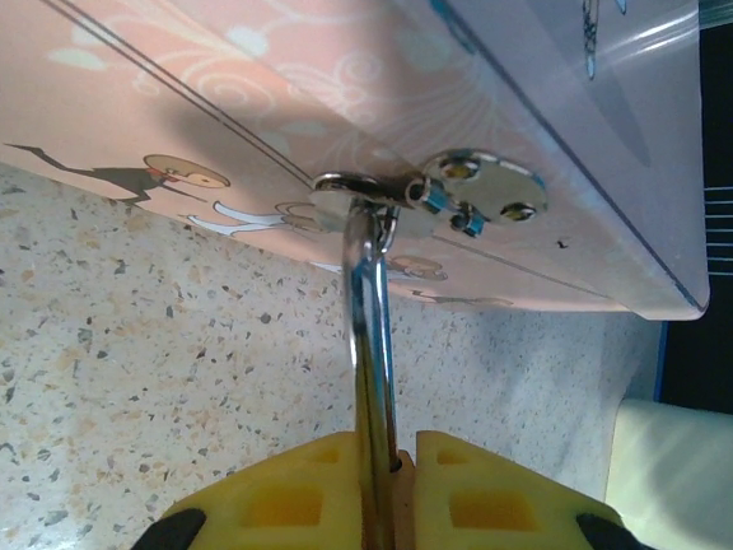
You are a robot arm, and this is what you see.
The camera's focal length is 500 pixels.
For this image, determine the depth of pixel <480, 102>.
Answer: 4.4 cm
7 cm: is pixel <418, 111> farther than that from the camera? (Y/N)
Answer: N
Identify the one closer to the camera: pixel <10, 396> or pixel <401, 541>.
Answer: Pixel <401, 541>
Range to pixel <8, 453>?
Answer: 10.7 cm
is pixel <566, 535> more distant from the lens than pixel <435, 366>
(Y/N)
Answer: N
